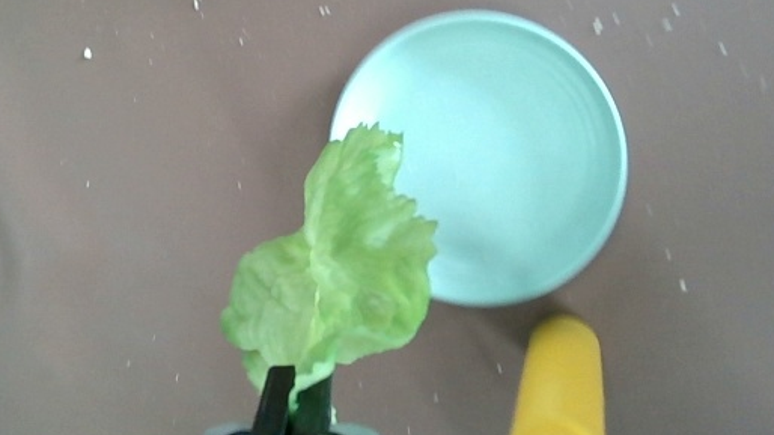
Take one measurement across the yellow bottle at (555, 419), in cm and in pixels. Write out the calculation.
True size ≈ 4.9 cm
Opposite edges: (512, 419), (604, 419)
Apparent size = 604 - 512 = 92 px
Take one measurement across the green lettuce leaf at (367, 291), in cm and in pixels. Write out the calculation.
True size ≈ 4.3 cm
Opposite edges: (293, 235), (417, 328)
Apparent size = √((417 - 293)² + (328 - 235)²) = 155 px
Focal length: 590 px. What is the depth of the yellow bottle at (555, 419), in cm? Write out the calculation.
Distance = focal length · true size / apparent size = 590 · 4.9 / 92 = 31.4 cm
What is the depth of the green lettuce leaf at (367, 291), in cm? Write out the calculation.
Distance = focal length · true size / apparent size = 590 · 4.3 / 155 = 16.4 cm
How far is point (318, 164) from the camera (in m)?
0.17
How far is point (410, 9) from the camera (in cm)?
40.9
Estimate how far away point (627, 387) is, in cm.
41.0
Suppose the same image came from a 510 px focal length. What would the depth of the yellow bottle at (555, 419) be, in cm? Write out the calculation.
Distance = focal length · true size / apparent size = 510 · 4.9 / 92 = 27.2 cm
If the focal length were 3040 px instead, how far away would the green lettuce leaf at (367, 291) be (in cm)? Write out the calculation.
Distance = focal length · true size / apparent size = 3040 · 4.3 / 155 = 84.3 cm
